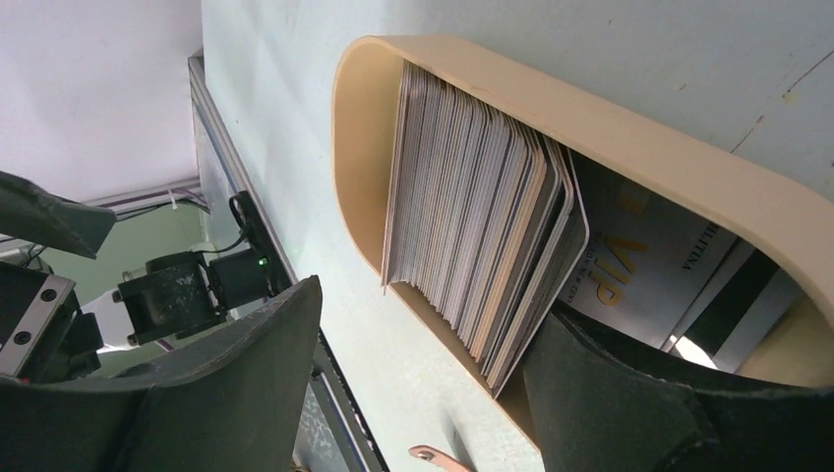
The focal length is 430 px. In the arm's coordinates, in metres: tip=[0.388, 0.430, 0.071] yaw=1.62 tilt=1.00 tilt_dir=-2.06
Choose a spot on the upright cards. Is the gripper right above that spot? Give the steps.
Upright cards: pixel (473, 217)
Where the gripper would land: (449, 270)
Gap right in the picture ≈ 0.010 m
Gap up in the picture ≈ 0.025 m
Picture right, in the arm's axes = (cos(yaw), sin(yaw)) = (cos(1.62), sin(1.62)) = (-0.049, 0.999)
Picture up, in the arm's axes = (-sin(yaw), cos(yaw)) = (-0.999, -0.049)
Move = gap right × picture right + gap up × picture up = 0.010 × (-0.049, 0.999) + 0.025 × (-0.999, -0.049) = (-0.025, 0.009) m
Target = tip + move = (0.388, 0.430) + (-0.025, 0.009) = (0.363, 0.439) m
Length of the move = √((-0.025)² + 0.009²) = 0.027 m
Lined up (within 0.02 m)? 0.027 ≥ 0.02, so no
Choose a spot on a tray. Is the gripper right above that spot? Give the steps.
Tray: pixel (640, 138)
Where the gripper would land: (449, 270)
Gap right in the picture ≈ 0.052 m
Gap up in the picture ≈ 0.057 m
Picture right, in the arm's axes = (cos(yaw), sin(yaw)) = (cos(1.62), sin(1.62)) = (-0.049, 0.999)
Picture up, in the arm's axes = (-sin(yaw), cos(yaw)) = (-0.999, -0.049)
Move = gap right × picture right + gap up × picture up = 0.052 × (-0.049, 0.999) + 0.057 × (-0.999, -0.049) = (-0.059, 0.049) m
Target = tip + move = (0.388, 0.430) + (-0.059, 0.049) = (0.329, 0.479) m
Length of the move = √((-0.059)² + 0.049²) = 0.077 m
Lined up (within 0.02 m)? 0.077 ≥ 0.02, so no
